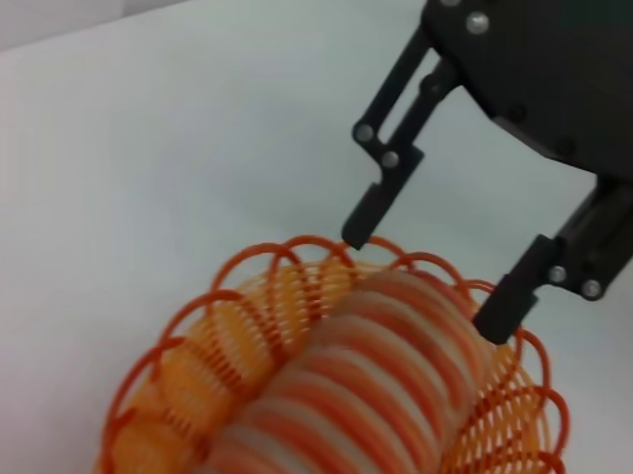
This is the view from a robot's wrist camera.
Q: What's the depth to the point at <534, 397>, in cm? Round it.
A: 28
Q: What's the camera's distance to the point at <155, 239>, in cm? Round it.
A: 35
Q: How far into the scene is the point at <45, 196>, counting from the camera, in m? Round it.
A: 0.35
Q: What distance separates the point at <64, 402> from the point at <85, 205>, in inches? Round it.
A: 4
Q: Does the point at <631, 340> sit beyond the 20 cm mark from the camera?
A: Yep
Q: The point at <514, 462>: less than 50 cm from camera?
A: Yep
